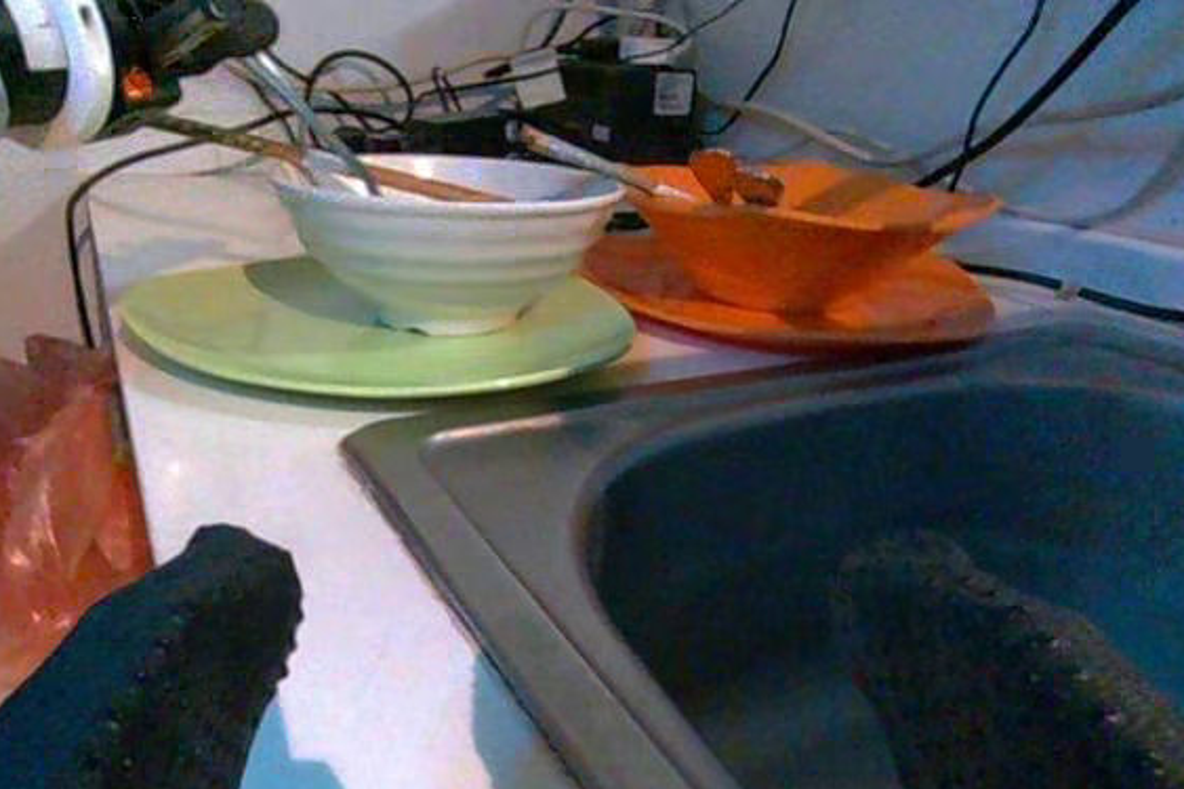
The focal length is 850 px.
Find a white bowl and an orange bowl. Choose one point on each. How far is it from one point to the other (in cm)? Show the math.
White bowl: at (446, 268), depth ≈ 34.5 cm
Orange bowl: at (859, 232), depth ≈ 38.6 cm
Offset across the image ≈ 18.9 cm
Depth offset = 38.6 − 34.5 = 4.1 cm
Total distance = √(offset across the image² + depth offset²) = √(18.9² + 4.1²) = 19.3 cm
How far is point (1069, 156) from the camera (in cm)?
50.5
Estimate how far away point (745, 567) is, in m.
0.367
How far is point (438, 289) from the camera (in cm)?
35.5
